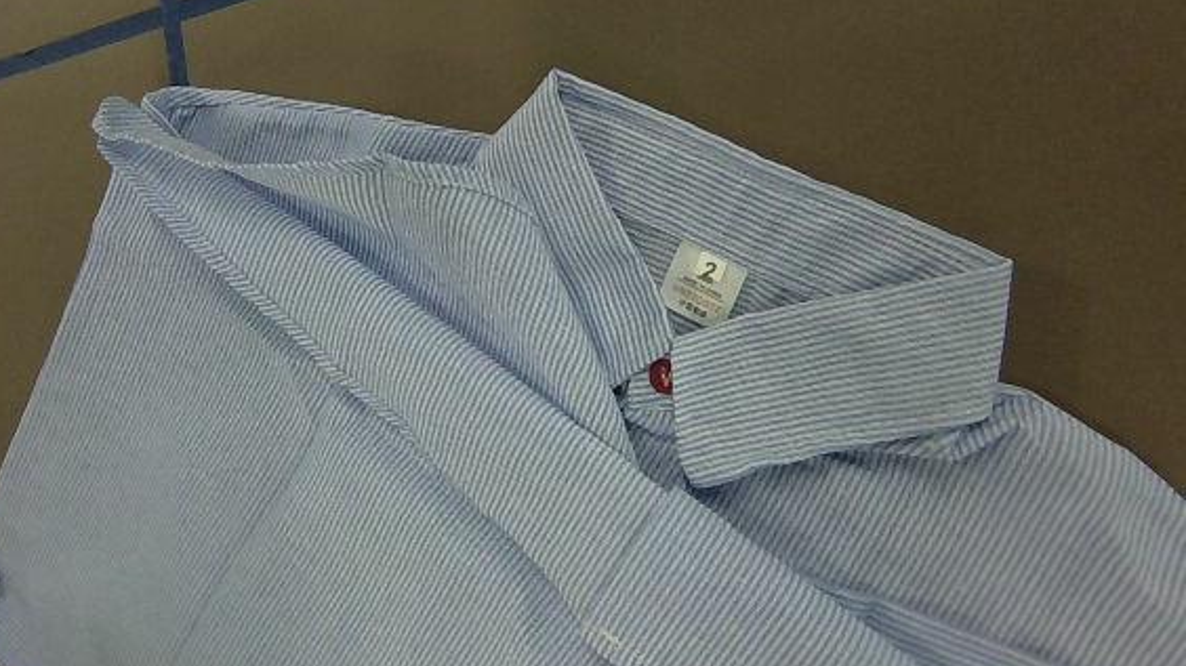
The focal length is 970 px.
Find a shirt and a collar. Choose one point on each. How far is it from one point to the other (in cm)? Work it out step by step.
Shirt: at (360, 503), depth ~ 39.2 cm
Collar: at (865, 339), depth ~ 30.3 cm
Difference across the image ~ 18.6 cm
Depth difference = 39.2 - 30.3 = 8.9 cm
Straight-line distance = sqrt(difference across the image**2 + depth difference**2) = sqrt(18.6**2 + 8.9**2) = 20.6 cm
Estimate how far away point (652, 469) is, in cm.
34.5
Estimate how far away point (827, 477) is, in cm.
32.0
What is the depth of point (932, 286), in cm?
29.2
